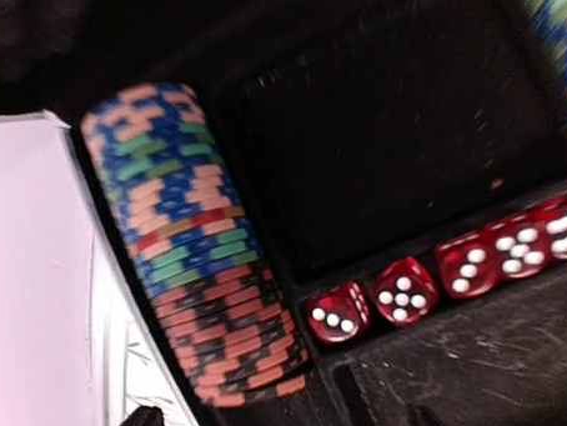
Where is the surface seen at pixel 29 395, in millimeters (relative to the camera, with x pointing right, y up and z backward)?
(-148, -106, -202)

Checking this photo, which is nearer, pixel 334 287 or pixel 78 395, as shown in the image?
pixel 334 287

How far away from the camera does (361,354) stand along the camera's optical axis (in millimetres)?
137

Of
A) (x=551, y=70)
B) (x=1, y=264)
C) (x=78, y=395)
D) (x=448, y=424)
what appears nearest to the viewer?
(x=551, y=70)

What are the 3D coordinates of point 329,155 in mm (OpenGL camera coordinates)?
(15, 19, -137)

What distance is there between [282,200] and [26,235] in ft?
0.443

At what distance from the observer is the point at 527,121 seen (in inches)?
4.63

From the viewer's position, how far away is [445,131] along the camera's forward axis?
125 mm

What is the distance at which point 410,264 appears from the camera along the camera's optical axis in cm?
12.6

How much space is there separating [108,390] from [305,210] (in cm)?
14.7

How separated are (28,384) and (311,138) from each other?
0.679 feet

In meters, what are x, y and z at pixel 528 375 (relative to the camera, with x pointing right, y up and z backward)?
(0.087, -0.057, -0.126)

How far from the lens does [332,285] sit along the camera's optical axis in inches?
5.30

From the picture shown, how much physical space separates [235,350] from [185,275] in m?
0.027

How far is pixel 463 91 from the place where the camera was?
122 millimetres

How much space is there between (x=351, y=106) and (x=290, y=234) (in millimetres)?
47

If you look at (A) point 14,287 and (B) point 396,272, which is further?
(A) point 14,287

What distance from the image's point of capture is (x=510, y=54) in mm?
117

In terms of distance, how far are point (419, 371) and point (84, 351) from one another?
166 mm

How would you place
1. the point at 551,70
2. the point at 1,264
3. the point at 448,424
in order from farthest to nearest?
the point at 1,264
the point at 448,424
the point at 551,70

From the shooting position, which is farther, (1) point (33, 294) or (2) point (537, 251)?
(1) point (33, 294)

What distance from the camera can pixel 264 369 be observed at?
125 mm

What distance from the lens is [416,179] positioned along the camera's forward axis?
0.422ft
